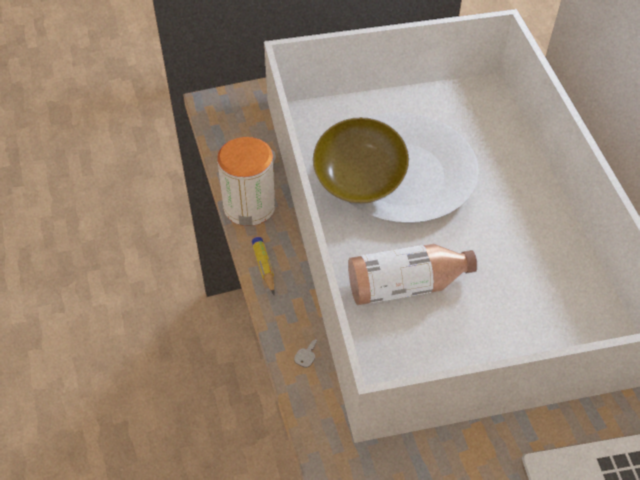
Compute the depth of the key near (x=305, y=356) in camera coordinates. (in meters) The camera is 1.03m from the key near (x=305, y=356).
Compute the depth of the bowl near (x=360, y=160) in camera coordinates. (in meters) The camera is 1.19m from the bowl near (x=360, y=160).
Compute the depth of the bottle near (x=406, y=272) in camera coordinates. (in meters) The camera is 1.04m from the bottle near (x=406, y=272).
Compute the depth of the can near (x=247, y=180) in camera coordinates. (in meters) The camera is 1.08m from the can near (x=247, y=180).
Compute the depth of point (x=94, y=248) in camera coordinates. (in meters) The camera is 2.13m from point (x=94, y=248).
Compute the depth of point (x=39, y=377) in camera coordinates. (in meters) The camera is 1.90m from point (x=39, y=377).
